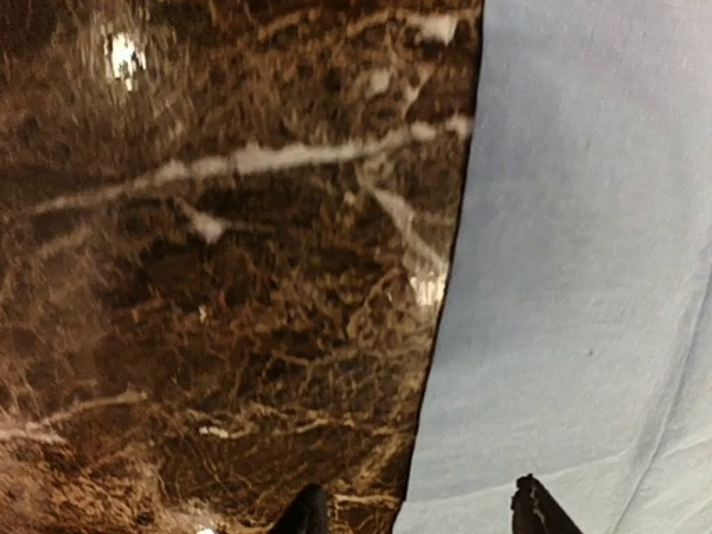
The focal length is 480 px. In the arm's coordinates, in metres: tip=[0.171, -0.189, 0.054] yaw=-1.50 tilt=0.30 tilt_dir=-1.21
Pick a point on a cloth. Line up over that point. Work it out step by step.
Cloth: at (652, 342)
Where the gripper would land: (378, 395)
Gap right in the picture ≈ 0.096 m
Gap up in the picture ≈ -0.002 m
Picture right, in the arm's axes = (cos(yaw), sin(yaw)) = (cos(-1.50), sin(-1.50)) = (0.071, -0.997)
Picture up, in the arm's axes = (-sin(yaw), cos(yaw)) = (0.997, 0.071)
Move = gap right * picture right + gap up * picture up = 0.096 * (0.071, -0.997) + (-0.002) * (0.997, 0.071) = (0.005, -0.096) m
Target = tip + move = (0.171, -0.189) + (0.005, -0.096) = (0.176, -0.285) m
Distance to move = sqrt(0.005^2 + (-0.096)^2) = 0.096 m
Lined up before the move (within 0.02 m)? 0.096 >= 0.02, so no
